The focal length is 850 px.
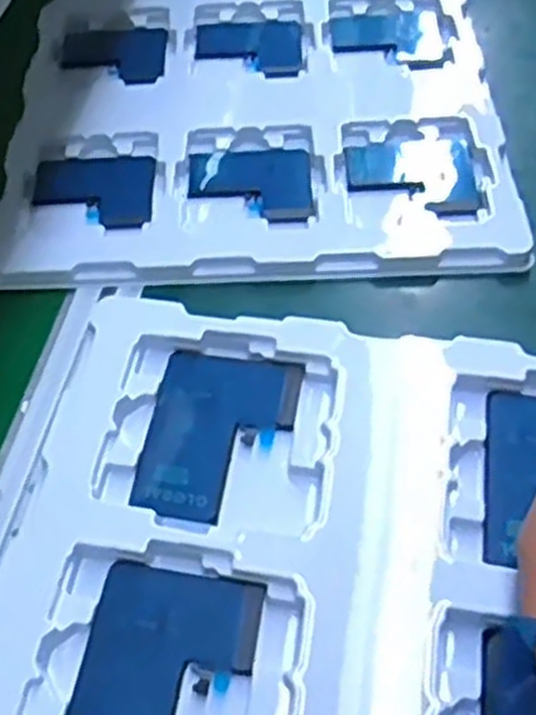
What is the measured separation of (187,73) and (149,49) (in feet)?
0.130

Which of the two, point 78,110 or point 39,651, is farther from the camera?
point 78,110

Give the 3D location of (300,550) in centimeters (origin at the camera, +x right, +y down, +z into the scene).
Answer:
(1.2, 7.3, 32.6)

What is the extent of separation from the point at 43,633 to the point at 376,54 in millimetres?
446

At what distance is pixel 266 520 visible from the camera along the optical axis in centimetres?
33.8

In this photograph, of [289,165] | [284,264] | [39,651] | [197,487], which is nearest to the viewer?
[39,651]

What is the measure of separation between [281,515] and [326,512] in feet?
0.058

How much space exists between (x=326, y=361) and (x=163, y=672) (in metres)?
0.143

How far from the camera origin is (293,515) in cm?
33.6

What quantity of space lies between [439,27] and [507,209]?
0.578 feet

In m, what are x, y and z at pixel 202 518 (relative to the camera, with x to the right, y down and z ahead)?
(-0.027, 0.064, 0.342)

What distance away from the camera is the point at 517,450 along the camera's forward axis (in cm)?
35.2

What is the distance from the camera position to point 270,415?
367 millimetres

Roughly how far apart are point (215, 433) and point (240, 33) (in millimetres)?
360

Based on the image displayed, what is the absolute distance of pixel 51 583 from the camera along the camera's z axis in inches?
12.72

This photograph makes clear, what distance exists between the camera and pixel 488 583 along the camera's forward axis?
31.9cm

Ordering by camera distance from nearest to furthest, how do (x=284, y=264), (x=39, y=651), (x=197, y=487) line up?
1. (x=39, y=651)
2. (x=197, y=487)
3. (x=284, y=264)

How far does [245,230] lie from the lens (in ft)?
1.646

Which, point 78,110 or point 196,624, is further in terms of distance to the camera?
point 78,110

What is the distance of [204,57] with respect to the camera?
59.5cm

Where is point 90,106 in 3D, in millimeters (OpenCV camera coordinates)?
(-122, -172, 564)

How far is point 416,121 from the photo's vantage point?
54.5 centimetres
